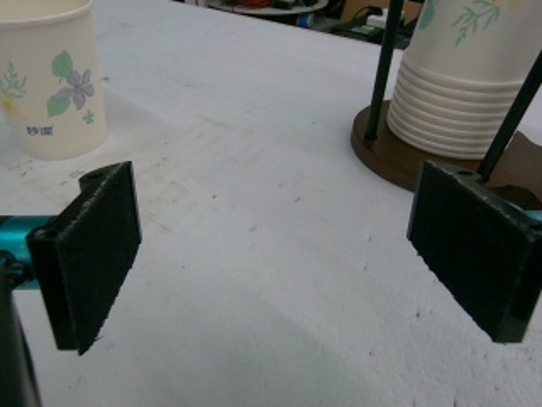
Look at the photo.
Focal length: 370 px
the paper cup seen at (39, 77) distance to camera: 18cm.
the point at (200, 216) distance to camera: 18cm.
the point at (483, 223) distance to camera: 8cm.
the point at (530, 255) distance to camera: 7cm.
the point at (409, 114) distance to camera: 22cm.
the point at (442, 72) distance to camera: 19cm.
